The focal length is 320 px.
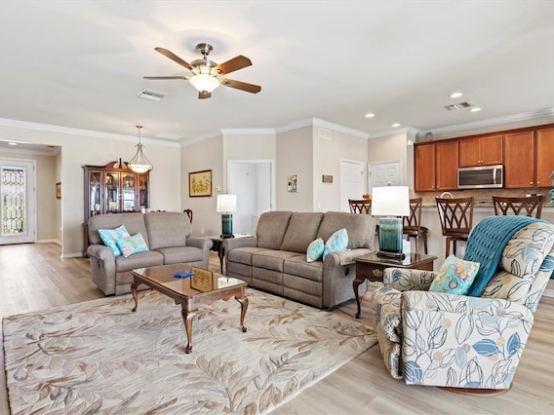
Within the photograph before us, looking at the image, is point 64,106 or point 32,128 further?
point 32,128

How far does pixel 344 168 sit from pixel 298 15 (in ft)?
13.9

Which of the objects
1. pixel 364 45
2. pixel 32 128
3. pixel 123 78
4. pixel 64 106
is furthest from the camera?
pixel 32 128

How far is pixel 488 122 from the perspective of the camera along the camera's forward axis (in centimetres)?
593

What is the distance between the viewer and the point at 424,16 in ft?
8.65

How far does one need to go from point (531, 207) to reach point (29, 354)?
16.7 feet

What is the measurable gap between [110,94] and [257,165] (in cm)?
389

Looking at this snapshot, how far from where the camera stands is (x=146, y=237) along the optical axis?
4.64m

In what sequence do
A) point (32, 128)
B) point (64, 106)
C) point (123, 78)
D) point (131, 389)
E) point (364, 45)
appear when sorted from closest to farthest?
point (131, 389)
point (364, 45)
point (123, 78)
point (64, 106)
point (32, 128)

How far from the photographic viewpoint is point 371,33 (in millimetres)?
2919

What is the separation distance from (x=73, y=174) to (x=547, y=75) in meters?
8.12

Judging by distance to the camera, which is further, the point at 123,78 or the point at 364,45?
the point at 123,78

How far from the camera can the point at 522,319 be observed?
1.81 metres

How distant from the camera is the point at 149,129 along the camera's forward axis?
6753 mm

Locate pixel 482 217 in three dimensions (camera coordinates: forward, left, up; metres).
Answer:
(4.19, -2.72, -0.14)

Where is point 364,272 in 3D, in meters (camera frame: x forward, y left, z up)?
(3.05, -0.84, -0.62)

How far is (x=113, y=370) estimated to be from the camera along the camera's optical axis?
222 centimetres

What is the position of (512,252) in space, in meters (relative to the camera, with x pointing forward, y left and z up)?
(1.87, -1.40, -0.27)

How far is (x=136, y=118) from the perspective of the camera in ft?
19.3

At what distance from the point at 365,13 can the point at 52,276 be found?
18.0 feet

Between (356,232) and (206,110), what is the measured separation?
333 centimetres

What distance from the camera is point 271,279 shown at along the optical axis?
3.85 metres

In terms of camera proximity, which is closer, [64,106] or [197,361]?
[197,361]
